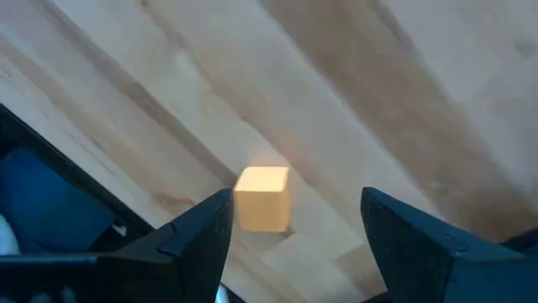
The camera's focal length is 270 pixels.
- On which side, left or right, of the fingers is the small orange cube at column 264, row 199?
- Left
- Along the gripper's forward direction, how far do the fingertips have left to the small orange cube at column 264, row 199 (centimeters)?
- ~4cm
